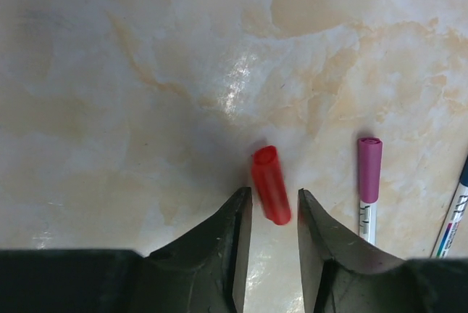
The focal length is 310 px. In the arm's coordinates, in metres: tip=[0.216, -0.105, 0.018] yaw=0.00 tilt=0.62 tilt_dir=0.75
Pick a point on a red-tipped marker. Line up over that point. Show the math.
Red-tipped marker: at (267, 176)
Where the gripper would land: (271, 197)
Offset right in the picture ≈ -0.003 m
Offset up in the picture ≈ 0.013 m
Picture right, in the arm's axes = (cos(yaw), sin(yaw)) = (cos(0.00), sin(0.00)) = (1.000, 0.000)
Picture up, in the arm's axes = (-sin(yaw), cos(yaw)) = (0.000, 1.000)
Move = offset right × picture right + offset up × picture up = -0.003 × (1.000, 0.000) + 0.013 × (0.000, 1.000) = (-0.003, 0.013) m
Goal = tip + move = (0.216, -0.105) + (-0.003, 0.013) = (0.213, -0.092) m
Distance to move = √((-0.003)² + 0.013²) = 0.013 m
Lined up already (within 0.02 m)? 0.013 < 0.02, so yes
